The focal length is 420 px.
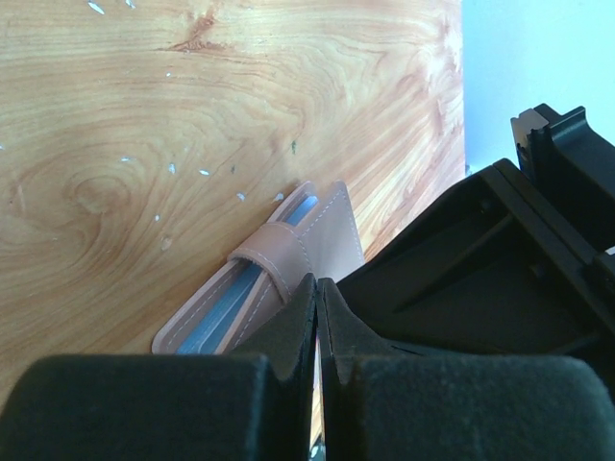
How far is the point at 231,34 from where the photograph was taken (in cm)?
15.0

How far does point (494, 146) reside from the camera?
0.636 metres

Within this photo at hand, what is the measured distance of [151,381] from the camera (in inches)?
1.30

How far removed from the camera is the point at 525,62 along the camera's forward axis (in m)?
0.564

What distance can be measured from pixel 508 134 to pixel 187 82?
602 millimetres

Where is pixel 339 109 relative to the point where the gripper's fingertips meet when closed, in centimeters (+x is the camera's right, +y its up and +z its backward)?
(1.4, 8.7, -8.1)

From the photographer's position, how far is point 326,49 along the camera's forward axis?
0.213 m

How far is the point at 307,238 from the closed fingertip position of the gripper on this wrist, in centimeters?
1.8

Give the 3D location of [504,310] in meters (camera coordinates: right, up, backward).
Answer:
(0.057, -0.023, -0.118)

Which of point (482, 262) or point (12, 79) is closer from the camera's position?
point (12, 79)

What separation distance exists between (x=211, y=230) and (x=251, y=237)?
14 mm

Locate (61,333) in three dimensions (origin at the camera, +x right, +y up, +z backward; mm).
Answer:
(-60, -25, -102)

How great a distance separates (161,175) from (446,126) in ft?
1.395

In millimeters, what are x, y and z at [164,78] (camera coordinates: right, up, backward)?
(-43, 46, -126)

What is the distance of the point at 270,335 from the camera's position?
9.2 centimetres

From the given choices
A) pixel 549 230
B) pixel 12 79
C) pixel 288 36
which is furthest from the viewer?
pixel 288 36

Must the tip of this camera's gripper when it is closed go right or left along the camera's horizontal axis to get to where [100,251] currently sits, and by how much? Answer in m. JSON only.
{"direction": "left", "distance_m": 0.059}

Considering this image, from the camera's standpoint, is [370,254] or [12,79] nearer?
[12,79]

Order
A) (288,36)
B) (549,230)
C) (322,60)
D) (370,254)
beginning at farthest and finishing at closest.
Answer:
1. (370,254)
2. (322,60)
3. (288,36)
4. (549,230)

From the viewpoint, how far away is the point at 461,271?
0.423 feet

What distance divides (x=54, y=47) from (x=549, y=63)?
2.049 ft

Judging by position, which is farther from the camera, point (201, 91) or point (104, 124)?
point (201, 91)

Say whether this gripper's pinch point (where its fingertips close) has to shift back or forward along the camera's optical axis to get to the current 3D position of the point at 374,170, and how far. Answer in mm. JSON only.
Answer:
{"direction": "forward", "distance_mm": 132}

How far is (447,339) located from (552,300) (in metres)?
0.031

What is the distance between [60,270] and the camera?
0.101 meters

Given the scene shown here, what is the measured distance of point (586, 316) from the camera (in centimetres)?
9.8

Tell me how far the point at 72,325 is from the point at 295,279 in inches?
2.75
